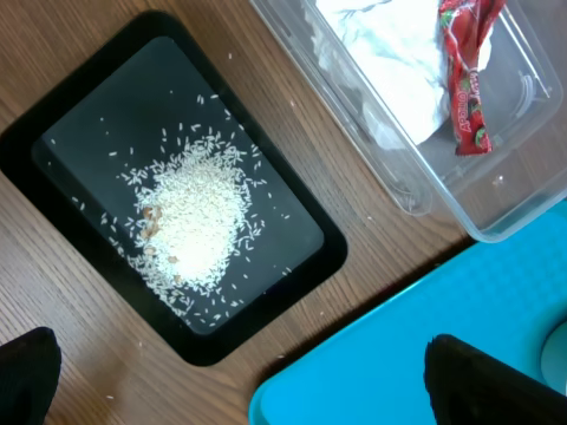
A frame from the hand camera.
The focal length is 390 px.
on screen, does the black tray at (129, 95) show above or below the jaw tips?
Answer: The black tray at (129, 95) appears above the jaw tips in the picture.
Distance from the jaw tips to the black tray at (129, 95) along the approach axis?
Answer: Something like 28 centimeters.
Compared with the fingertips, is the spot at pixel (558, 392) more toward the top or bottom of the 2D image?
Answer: The spot at pixel (558, 392) is nearer the bottom of the 2D image than the fingertips.
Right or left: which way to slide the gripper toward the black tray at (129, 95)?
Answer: The black tray at (129, 95)? left.
